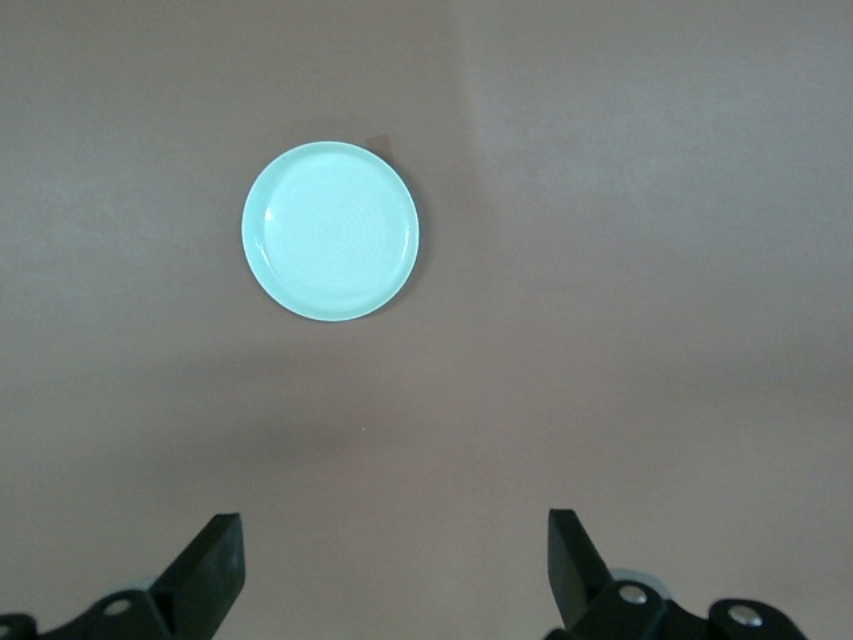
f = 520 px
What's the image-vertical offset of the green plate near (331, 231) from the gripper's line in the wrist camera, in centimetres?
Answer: Around 12.8cm up, I think.
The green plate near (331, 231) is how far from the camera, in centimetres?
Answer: 55.1cm.
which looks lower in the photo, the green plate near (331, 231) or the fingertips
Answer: In the photo, the fingertips appear lower than the green plate near (331, 231).
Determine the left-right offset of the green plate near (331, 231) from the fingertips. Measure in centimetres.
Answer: About 9.6cm to the left, I think.
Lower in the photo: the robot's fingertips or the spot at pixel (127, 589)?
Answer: The spot at pixel (127, 589) is lower in the photo.
